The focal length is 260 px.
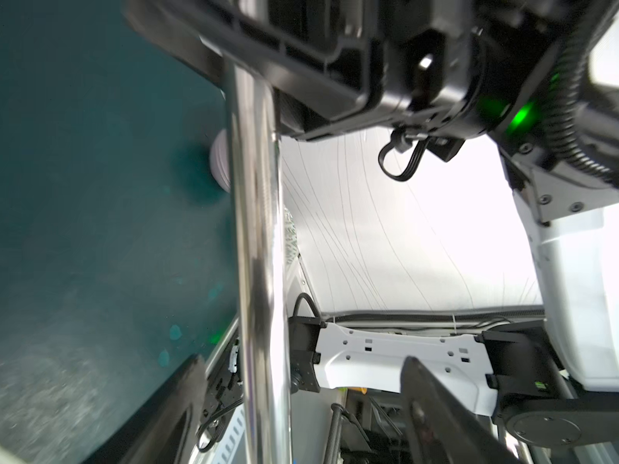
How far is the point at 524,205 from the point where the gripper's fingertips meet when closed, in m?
0.197

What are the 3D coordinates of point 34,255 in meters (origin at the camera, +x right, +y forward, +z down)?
(-0.225, 0.206, 0.018)

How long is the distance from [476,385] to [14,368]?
16.23 inches

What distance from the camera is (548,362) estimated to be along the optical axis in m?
0.285

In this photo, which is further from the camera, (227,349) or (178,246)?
(227,349)

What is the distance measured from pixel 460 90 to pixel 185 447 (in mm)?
146

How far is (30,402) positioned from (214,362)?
0.655 ft

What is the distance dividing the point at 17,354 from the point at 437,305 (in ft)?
2.307

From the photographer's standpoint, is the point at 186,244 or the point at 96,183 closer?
the point at 96,183

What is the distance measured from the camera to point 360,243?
613mm

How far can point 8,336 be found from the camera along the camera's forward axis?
0.188 m

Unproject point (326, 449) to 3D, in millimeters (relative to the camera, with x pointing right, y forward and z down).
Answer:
(41, 662, 506)

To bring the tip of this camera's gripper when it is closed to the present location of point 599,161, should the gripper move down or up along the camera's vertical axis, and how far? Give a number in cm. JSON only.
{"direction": "up", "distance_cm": 8.3}

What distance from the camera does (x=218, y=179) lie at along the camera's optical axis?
1.307 feet

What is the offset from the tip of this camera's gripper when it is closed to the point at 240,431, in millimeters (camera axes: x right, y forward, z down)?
(-98, 282, 220)

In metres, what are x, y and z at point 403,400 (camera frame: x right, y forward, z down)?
(0.033, 0.096, 0.057)

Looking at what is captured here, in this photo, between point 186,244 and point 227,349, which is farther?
point 227,349

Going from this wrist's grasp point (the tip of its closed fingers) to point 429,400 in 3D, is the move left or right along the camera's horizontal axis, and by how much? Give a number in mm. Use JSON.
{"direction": "right", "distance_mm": 37}

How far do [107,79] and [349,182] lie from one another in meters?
0.414

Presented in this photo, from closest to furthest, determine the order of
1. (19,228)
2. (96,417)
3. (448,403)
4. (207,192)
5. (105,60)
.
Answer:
(448,403) → (19,228) → (96,417) → (105,60) → (207,192)

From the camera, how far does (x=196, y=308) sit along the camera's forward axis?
0.354 m

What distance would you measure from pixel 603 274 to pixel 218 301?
40.8 centimetres

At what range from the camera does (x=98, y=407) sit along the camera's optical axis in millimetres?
237

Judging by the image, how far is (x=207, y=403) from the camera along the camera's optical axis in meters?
0.341

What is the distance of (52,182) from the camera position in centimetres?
22.1

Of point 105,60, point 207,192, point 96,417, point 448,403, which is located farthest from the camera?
point 207,192

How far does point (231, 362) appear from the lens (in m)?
0.393
